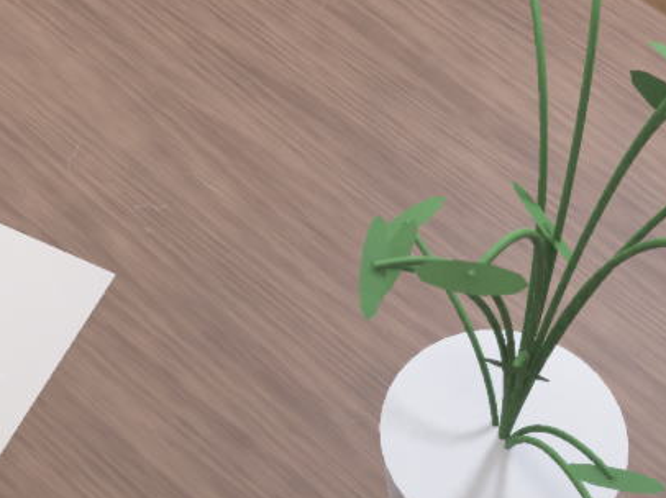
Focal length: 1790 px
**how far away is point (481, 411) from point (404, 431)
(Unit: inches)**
~1.7 inches

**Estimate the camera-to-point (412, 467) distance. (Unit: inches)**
36.8 inches.

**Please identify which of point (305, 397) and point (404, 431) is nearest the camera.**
It's point (404, 431).

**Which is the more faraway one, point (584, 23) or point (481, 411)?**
It would be point (584, 23).

